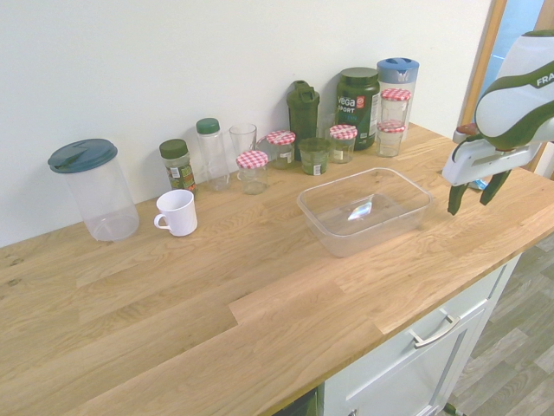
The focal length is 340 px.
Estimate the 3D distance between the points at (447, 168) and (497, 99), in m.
0.187
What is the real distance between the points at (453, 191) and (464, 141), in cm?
13.2
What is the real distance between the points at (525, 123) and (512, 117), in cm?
1.8
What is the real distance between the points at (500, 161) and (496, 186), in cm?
8.4
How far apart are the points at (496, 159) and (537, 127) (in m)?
0.206
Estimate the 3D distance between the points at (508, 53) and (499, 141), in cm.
17.2
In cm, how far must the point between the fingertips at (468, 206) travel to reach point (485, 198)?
4.2
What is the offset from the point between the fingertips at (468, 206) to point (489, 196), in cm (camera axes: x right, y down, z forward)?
4.0, -2.2, -0.9
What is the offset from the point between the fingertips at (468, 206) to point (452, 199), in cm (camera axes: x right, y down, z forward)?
-5.2, -1.4, -3.1
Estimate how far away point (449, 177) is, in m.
0.630
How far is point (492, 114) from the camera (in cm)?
46.8
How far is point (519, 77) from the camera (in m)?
0.439
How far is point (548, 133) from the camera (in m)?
0.458
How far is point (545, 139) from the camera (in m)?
0.468
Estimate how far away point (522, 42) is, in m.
0.512
